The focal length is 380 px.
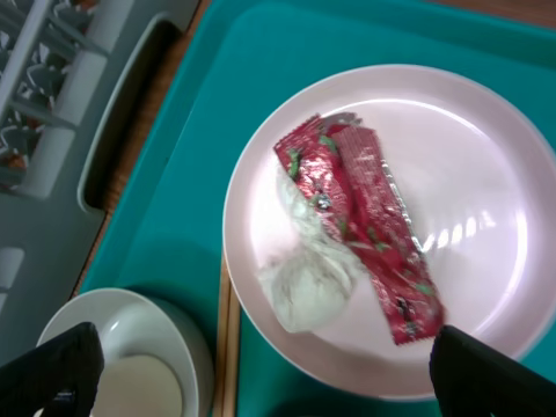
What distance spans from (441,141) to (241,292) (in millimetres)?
147

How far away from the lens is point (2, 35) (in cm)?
32.3

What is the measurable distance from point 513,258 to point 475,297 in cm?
2.8

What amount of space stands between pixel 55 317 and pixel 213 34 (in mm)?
224

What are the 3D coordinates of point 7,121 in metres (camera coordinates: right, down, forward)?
(-0.156, -0.050, 0.208)

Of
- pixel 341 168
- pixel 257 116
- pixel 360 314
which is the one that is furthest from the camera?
pixel 257 116

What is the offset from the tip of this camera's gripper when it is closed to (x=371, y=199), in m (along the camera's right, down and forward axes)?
(0.054, -0.039, 0.111)

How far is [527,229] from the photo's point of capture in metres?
0.202

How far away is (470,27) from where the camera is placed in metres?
0.227

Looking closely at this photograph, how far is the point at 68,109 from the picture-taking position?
0.236 m

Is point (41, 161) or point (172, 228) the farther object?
point (172, 228)

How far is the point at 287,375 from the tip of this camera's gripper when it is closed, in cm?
15.9

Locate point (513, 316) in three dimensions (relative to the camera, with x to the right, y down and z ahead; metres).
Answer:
(0.121, 0.056, 0.196)

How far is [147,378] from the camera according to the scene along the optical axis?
25.0 centimetres

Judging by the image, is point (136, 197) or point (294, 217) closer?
point (294, 217)

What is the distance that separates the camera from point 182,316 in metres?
0.245

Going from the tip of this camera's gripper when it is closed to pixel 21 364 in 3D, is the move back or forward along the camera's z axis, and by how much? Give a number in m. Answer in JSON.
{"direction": "back", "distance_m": 0.027}

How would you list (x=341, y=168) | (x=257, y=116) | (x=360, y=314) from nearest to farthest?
(x=341, y=168)
(x=360, y=314)
(x=257, y=116)

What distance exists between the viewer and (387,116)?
0.752ft

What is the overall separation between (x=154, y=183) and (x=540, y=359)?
0.263 metres

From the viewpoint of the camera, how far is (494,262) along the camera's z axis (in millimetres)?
208

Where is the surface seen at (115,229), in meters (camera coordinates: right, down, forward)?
(-0.120, 0.016, 0.271)

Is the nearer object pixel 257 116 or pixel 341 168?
pixel 341 168

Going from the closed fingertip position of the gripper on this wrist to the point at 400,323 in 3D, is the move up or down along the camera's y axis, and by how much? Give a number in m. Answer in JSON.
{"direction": "down", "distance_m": 0.030}

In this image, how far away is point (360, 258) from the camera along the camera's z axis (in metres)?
0.207

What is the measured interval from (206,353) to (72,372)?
0.170 meters

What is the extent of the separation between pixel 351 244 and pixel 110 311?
173 millimetres
